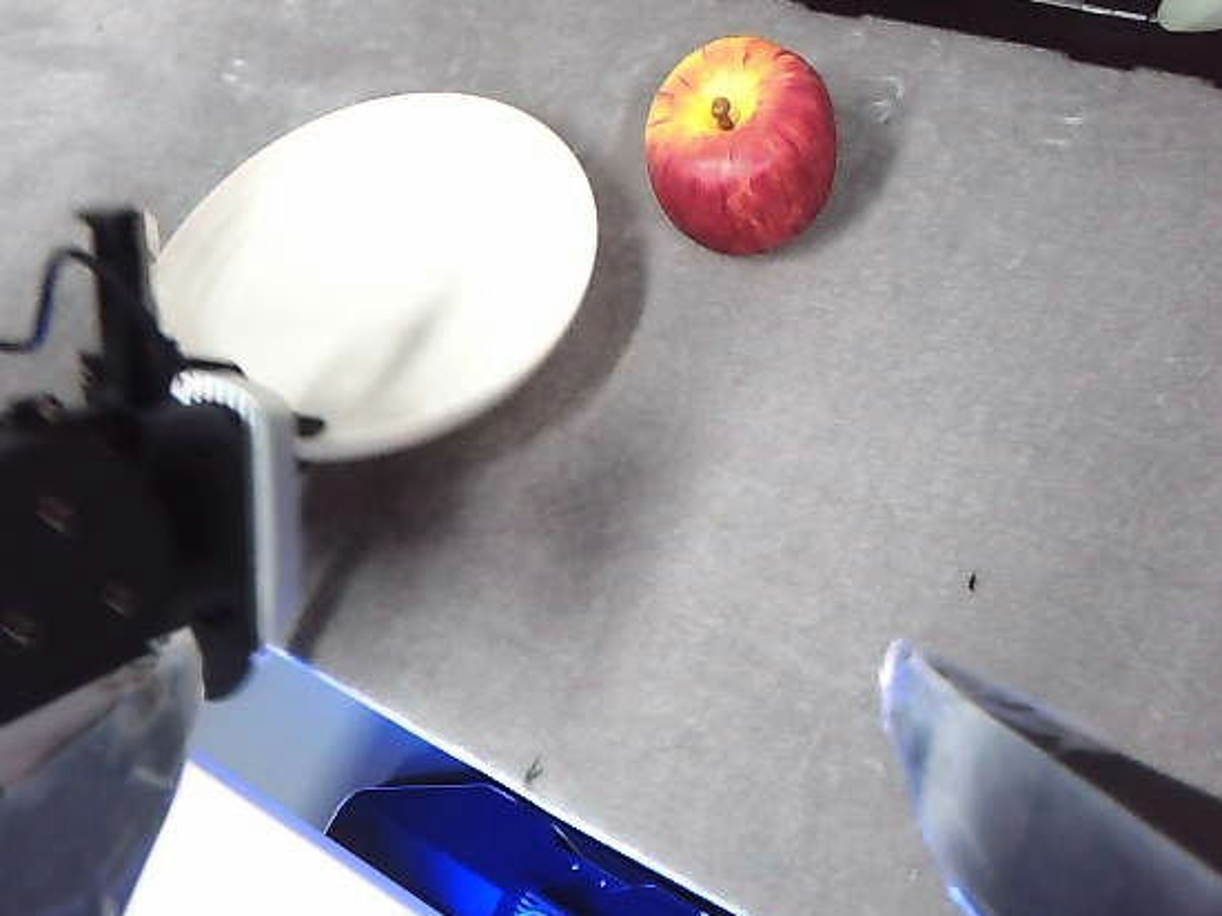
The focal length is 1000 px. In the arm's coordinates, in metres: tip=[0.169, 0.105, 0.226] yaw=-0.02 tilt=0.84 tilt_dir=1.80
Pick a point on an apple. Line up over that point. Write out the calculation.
Apple: pixel (741, 145)
Spot straight below the gripper: (722, 831)
Error right in the picture ≈ 0.028 m
Error up in the picture ≈ 0.218 m
Picture right, in the arm's axes = (cos(yaw), sin(yaw)) = (cos(-0.02), sin(-0.02)) = (1.000, -0.020)
Picture up, in the arm's axes = (-sin(yaw), cos(yaw)) = (0.020, 1.000)
Move = error right × picture right + error up × picture up = 0.028 × (1.000, -0.020) + 0.218 × (0.020, 1.000) = (0.032, 0.217) m
Target = tip + move = (0.169, 0.105) + (0.032, 0.217) = (0.201, 0.322) m
Distance to move = √(0.032² + 0.217²) = 0.219 m
Lined up before the move (within 0.02 m)? 0.219 ≥ 0.02, so no
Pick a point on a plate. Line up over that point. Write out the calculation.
Plate: pixel (398, 256)
Spot straight below the gripper: (722, 831)
Error right in the picture ≈ -0.130 m
Error up in the picture ≈ 0.248 m
Picture right, in the arm's axes = (cos(yaw), sin(yaw)) = (cos(-0.02), sin(-0.02)) = (1.000, -0.020)
Picture up, in the arm's axes = (-sin(yaw), cos(yaw)) = (0.020, 1.000)
Move = error right × picture right + error up × picture up = -0.130 × (1.000, -0.020) + 0.248 × (0.020, 1.000) = (-0.125, 0.251) m
Target = tip + move = (0.169, 0.105) + (-0.125, 0.251) = (0.044, 0.356) m
Distance to move = √((-0.125)² + 0.251²) = 0.280 m
Lined up before the move (within 0.02 m)? 0.280 ≥ 0.02, so no
